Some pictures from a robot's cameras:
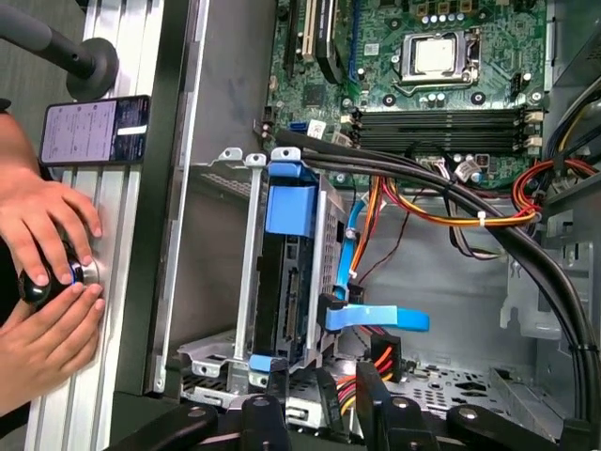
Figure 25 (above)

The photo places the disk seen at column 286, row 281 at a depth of 205 millimeters.
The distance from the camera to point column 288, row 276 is 206 millimeters.
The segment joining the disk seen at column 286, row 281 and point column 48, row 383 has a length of 351 millimeters.
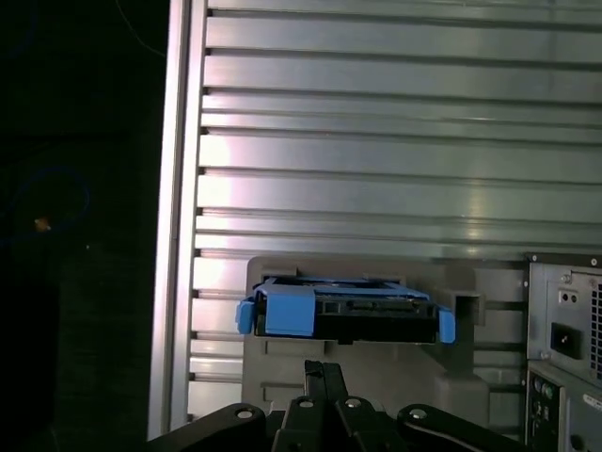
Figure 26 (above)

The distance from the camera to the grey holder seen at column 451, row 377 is 217 millimeters.
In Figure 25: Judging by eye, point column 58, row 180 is 468 millimeters from the camera.
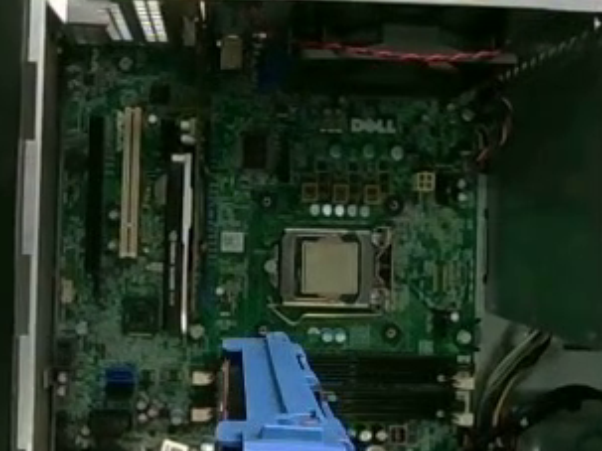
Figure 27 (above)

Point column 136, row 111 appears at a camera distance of 437 millimeters.
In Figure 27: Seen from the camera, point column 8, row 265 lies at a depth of 292 millimeters.
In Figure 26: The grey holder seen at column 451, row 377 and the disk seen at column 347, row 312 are 77 millimeters apart.
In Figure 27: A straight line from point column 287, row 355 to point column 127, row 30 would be 265 millimeters long.
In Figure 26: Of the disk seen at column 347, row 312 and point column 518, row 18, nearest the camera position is the disk seen at column 347, row 312.
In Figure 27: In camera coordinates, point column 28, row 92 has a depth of 297 millimeters.
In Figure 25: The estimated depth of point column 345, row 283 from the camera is 266 millimeters.
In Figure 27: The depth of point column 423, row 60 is 335 millimeters.
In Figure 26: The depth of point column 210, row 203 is 362 millimeters.
